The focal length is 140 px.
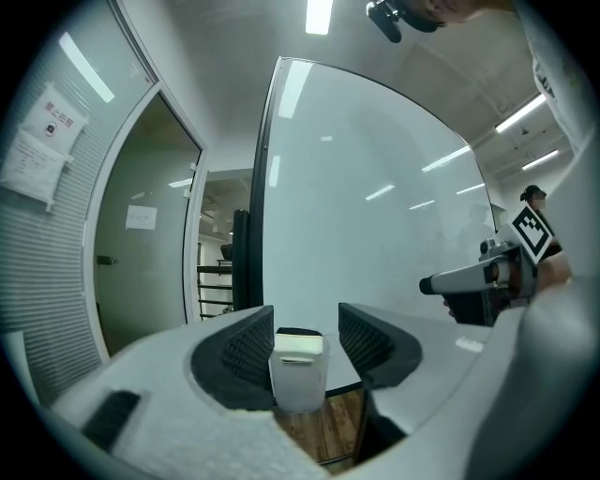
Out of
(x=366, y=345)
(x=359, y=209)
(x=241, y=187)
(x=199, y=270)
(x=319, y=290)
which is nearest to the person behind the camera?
(x=366, y=345)

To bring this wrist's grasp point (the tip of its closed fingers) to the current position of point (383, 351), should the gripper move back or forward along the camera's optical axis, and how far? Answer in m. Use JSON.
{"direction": "back", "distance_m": 0.061}

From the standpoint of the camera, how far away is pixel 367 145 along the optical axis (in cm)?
24.9

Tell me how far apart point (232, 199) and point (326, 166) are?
355.6 cm

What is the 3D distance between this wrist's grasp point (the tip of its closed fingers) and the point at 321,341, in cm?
6.1

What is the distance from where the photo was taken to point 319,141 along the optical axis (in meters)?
0.229

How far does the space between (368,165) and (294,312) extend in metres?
0.288

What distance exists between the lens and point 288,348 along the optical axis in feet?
0.400

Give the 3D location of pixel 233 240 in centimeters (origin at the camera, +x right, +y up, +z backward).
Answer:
(-8.9, -0.2, -17.3)

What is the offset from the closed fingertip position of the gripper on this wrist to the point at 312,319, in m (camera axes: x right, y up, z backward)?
(0.007, -0.064, -0.079)

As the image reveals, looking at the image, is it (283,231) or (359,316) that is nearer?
(359,316)

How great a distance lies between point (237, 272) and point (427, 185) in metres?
0.437

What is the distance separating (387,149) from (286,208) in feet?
0.889

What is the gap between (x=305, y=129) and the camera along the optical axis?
0.745 ft

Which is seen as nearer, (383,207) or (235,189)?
(383,207)

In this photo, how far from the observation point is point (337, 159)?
0.230 m

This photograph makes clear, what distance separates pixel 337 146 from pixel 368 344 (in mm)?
289

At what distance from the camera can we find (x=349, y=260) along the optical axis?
0.692ft

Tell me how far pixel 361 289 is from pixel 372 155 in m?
0.259

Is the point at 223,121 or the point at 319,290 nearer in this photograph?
the point at 319,290

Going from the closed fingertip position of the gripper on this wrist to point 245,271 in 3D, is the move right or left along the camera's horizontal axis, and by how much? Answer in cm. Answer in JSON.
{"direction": "left", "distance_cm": 8.2}

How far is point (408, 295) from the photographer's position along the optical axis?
0.224 meters

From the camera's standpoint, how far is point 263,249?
190 mm

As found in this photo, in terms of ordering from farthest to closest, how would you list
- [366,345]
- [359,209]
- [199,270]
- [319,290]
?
[199,270] → [359,209] → [319,290] → [366,345]

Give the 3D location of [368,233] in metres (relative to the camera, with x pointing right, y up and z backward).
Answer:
(0.110, 0.008, -0.223)

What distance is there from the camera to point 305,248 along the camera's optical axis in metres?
0.200

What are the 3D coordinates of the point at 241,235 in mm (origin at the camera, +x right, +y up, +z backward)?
(-80, 4, -177)
